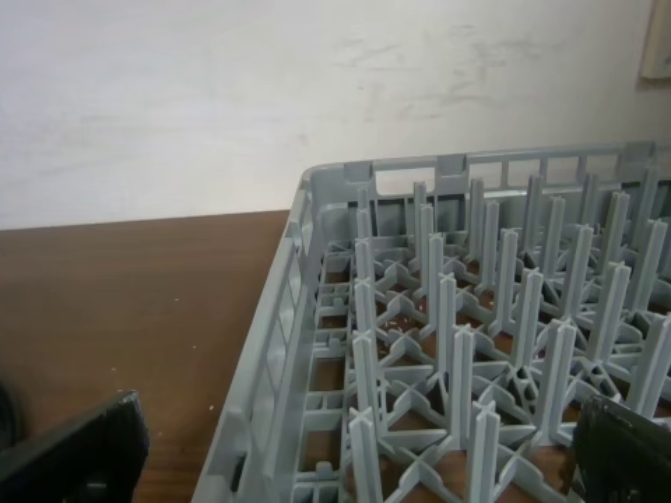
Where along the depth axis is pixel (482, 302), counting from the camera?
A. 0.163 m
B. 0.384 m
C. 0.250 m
B
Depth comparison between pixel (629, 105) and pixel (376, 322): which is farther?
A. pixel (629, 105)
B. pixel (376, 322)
A
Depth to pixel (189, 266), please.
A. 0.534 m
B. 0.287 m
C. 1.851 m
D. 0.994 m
A
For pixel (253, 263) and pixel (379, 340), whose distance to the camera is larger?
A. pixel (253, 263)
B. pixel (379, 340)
A
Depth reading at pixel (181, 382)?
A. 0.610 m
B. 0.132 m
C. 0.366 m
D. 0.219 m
C
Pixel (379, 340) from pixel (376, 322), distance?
0.019 m
